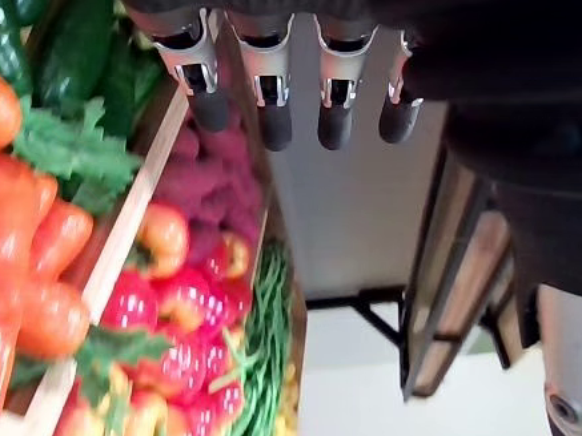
[INFO] depth order the spot at column 73, row 355 vs the spot at column 193, row 137 - farther: the spot at column 193, row 137
[INFO] depth order the spot at column 97, row 362 vs the spot at column 137, row 19 - farther: the spot at column 97, row 362
[INFO] depth order the spot at column 233, row 352 vs the spot at column 55, row 307 - farther: the spot at column 233, row 352
[INFO] depth to the spot at column 71, row 301: 27.4 cm
